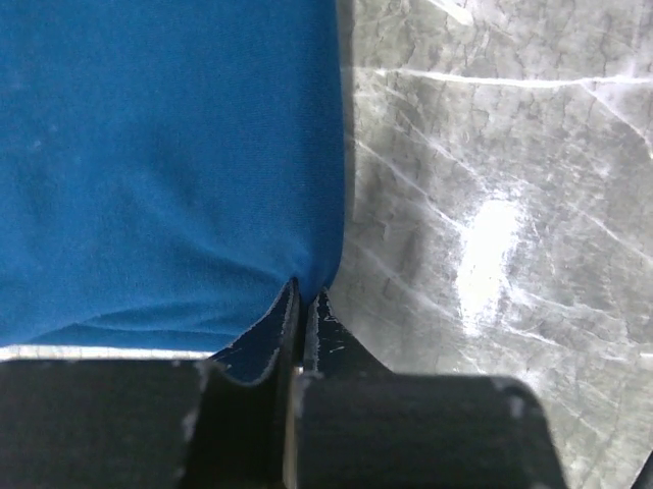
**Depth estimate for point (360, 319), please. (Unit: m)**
0.155 m

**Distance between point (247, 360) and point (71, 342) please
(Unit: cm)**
14.7 cm

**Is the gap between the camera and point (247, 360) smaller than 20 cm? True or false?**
true

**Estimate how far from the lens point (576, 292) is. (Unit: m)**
0.135 m

